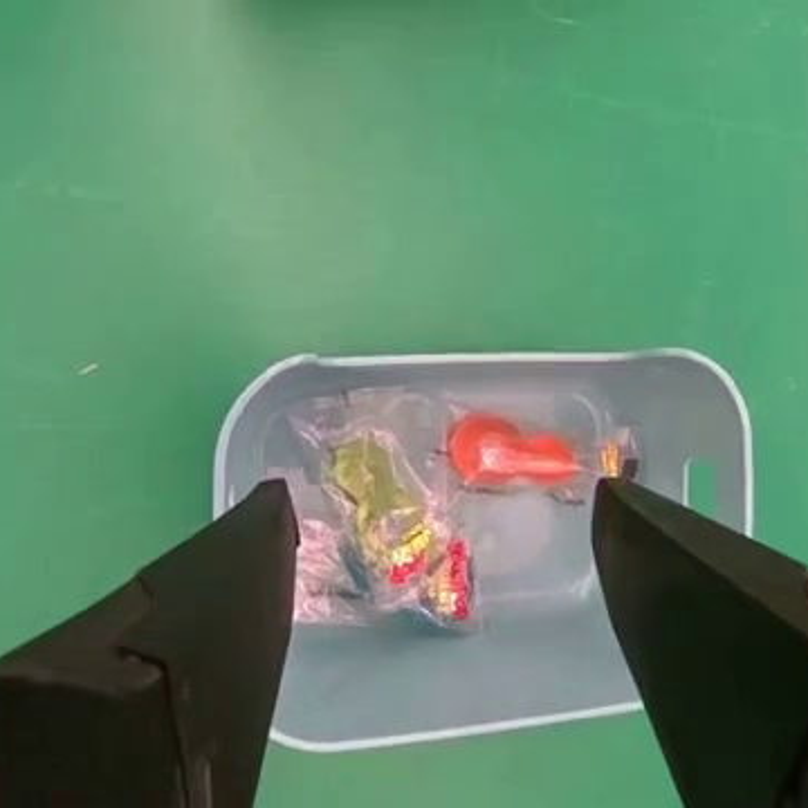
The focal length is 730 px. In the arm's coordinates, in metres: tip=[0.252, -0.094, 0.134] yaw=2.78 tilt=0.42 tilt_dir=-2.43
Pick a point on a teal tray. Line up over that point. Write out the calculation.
Teal tray: at (701, 416)
Going straight down, the gripper lands at: (320, 462)
Error right in the image ≈ 0.112 m
Error up in the image ≈ 0.016 m
Image right, in the arm's axes = (cos(yaw), sin(yaw)) = (cos(2.78), sin(2.78)) = (-0.935, 0.354)
Image up, in the arm's axes = (-sin(yaw), cos(yaw)) = (-0.354, -0.935)
Move = error right × image right + error up × image up = 0.112 × (-0.935, 0.354) + 0.016 × (-0.354, -0.935) = (-0.110, 0.025) m
New position = tip + move = (0.252, -0.094) + (-0.110, 0.025) = (0.142, -0.069) m
Length of the move = √((-0.110)² + 0.025²) = 0.113 m
Lined up before the move (within 0.02 m)? 0.113 ≥ 0.02, so no
